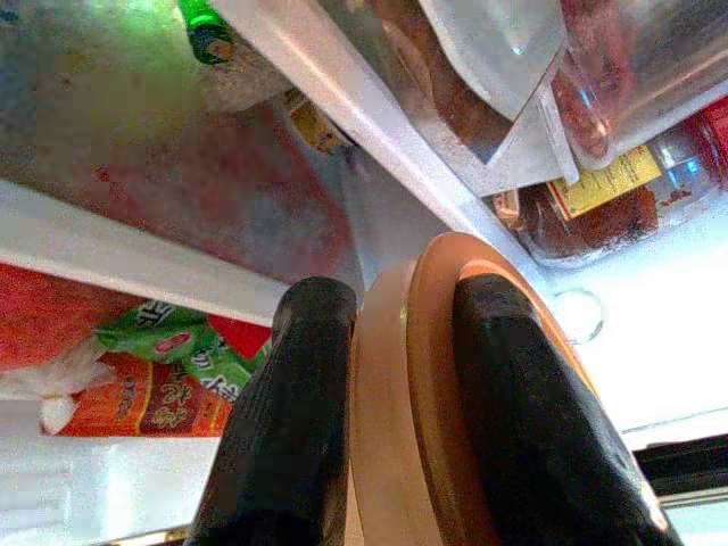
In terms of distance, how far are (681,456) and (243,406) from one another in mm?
389

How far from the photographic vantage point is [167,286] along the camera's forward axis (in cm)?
25.1

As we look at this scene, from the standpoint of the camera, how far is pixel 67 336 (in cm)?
36.2

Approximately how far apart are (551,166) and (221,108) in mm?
261

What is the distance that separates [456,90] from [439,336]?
0.436ft

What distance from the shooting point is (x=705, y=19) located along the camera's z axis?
17.9 centimetres

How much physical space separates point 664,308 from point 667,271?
0.03 metres

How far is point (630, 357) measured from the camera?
367 mm

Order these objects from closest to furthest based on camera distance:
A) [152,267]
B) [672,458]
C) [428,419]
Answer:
1. [428,419]
2. [152,267]
3. [672,458]

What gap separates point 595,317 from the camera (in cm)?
38.3

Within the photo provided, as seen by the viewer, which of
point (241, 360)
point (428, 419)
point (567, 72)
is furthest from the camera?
point (241, 360)

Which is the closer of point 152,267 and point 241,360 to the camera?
point 152,267

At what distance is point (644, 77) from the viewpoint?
0.635 feet

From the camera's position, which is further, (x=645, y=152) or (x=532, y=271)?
(x=532, y=271)

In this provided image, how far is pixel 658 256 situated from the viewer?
1.203 feet

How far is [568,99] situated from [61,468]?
29.05 inches

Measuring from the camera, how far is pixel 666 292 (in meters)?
0.36

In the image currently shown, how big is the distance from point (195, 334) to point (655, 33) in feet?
1.22

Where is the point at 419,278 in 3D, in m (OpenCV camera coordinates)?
(0.010, 0.001, 0.090)

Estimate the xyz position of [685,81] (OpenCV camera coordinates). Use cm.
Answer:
(13.6, -8.1, 19.9)

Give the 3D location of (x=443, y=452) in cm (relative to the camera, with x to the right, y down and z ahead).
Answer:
(1.1, 2.6, 6.7)

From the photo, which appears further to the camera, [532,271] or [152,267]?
[532,271]

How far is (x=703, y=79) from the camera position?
200 millimetres
